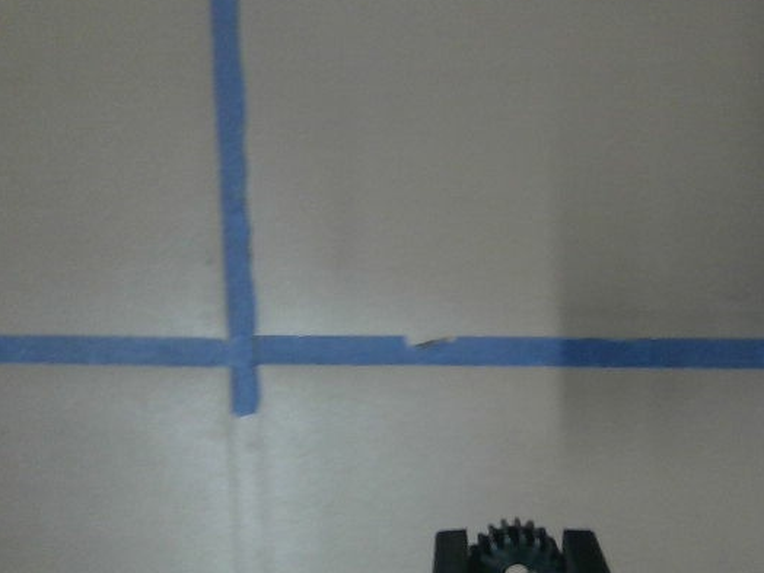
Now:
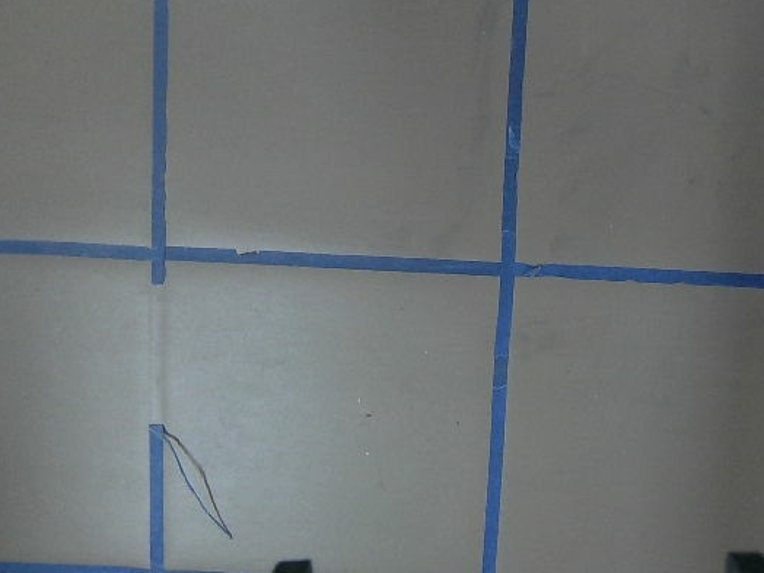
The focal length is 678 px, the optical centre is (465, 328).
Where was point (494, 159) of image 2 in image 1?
out of view
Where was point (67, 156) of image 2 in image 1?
[46, 157]
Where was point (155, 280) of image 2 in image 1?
[237, 406]
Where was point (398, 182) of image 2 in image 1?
[759, 176]
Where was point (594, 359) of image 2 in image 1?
out of view
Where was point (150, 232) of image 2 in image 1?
[224, 307]
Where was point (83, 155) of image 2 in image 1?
[79, 152]
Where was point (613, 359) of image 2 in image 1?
out of view
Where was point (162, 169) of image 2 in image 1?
[244, 174]
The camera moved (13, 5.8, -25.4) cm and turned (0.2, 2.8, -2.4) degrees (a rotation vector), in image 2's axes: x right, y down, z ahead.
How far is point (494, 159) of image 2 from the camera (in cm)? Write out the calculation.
Same point in image 1: out of view, so can't triangulate
Depth ≈ 46.9 cm
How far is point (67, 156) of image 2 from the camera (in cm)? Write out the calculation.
Same point in image 1: (46, 157)
Lens distortion: small
With the camera's turn undone = (46, 157) rotated by (-0.2, -2.8, 2.4) degrees = (7, 135)
Disparity in x = 7 − 67 = -60 px
Pixels from centre = 7 − 465 = -458 px
Depth = (focal length × move right − pixels from centre × move ahead) ÷ disparity = (678 × 13 − (-458) × (-25.4)) ÷ (-60) = (8814 − 11633.2) ÷ (-60) = -2819.2 ÷ (-60) = 47.0 cm
